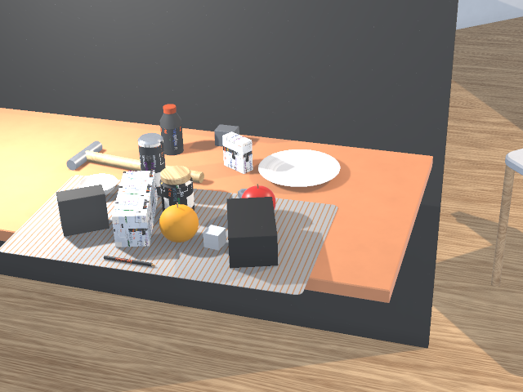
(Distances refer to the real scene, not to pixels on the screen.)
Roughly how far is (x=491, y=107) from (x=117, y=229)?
273.1 cm

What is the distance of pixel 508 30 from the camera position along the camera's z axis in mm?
4956

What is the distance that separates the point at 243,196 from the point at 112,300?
3.708 feet

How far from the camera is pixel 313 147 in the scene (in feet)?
6.794

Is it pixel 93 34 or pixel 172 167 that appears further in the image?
pixel 93 34

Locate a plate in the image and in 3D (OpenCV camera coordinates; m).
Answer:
(299,167), at (0.087, -0.064, 1.971)

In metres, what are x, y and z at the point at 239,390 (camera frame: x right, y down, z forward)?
(-0.062, 0.533, 2.366)

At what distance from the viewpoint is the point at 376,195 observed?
1856 mm

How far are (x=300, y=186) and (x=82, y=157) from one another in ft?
1.716

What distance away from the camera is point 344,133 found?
2257 millimetres

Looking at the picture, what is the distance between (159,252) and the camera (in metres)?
1.678

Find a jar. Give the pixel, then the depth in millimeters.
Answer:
[176,187], 1750 millimeters

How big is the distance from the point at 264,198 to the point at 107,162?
0.465 meters

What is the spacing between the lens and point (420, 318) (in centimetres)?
246.1

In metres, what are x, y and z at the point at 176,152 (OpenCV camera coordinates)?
(-0.201, -0.104, 2.051)

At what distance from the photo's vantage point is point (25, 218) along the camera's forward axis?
181.0 centimetres

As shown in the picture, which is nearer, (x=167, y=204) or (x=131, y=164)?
(x=167, y=204)

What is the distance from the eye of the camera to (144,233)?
1.685 m
